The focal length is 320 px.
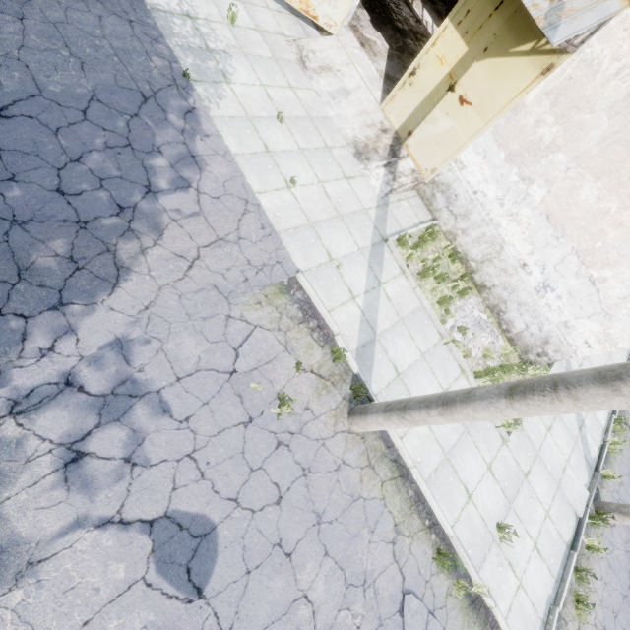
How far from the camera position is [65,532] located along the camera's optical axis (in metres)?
3.67

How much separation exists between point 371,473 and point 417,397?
2.08 metres

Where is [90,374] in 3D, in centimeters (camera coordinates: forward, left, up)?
(430, 307, -81)

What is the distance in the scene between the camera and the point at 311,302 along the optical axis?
6.54 metres

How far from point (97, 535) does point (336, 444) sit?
3579mm

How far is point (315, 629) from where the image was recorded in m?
4.57

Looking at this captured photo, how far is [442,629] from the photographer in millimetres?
5441

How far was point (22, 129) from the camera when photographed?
495 cm

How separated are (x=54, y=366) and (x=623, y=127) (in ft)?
35.9

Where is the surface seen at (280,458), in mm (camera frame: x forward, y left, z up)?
(5152, 572, -2343)

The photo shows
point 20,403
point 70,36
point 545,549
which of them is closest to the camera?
point 20,403

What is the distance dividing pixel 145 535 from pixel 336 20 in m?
13.5

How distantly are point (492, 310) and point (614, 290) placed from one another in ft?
9.21

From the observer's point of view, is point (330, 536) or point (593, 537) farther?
point (593, 537)

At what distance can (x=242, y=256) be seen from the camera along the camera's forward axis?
241 inches

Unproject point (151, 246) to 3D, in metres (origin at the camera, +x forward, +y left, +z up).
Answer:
(5.30, 2.76, 1.15)

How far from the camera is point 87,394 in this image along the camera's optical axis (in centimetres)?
421

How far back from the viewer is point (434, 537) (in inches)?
238

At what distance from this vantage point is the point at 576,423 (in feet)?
32.8

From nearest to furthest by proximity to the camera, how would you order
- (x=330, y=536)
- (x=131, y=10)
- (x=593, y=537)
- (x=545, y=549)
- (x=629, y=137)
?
1. (x=330, y=536)
2. (x=629, y=137)
3. (x=131, y=10)
4. (x=545, y=549)
5. (x=593, y=537)

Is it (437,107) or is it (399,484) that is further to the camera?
(437,107)

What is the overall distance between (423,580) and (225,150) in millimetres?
9261

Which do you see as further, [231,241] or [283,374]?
[231,241]
